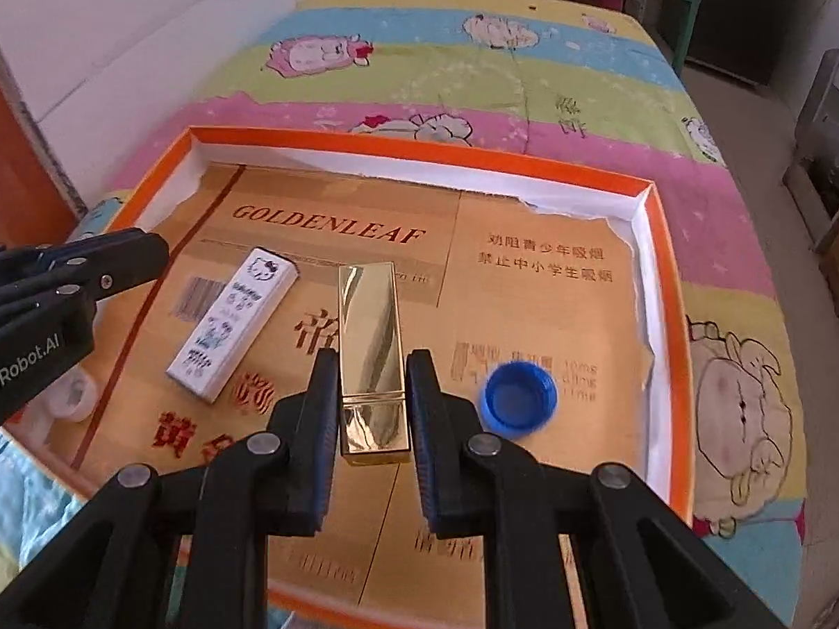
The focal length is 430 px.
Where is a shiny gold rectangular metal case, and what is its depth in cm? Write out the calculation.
Location: (371, 350)
Edge pixels: (341, 364), (402, 360)
Size in the image = sqrt((402 - 341)^2 + (364 - 360)^2) = 61 px
Real size ≈ 1.7 cm
Depth = focal length * real size / size in the image = 430 * 1.7 / 61 = 12.0 cm
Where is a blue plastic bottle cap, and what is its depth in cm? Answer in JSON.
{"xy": [519, 399], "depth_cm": 16.0}
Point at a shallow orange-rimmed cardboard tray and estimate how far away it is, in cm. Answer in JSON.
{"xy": [668, 294], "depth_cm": 16.7}
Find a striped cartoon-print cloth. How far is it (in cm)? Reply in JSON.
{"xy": [450, 72], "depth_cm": 35.5}
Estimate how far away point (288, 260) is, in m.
0.222
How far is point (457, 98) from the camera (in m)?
0.324
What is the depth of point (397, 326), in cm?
11.9
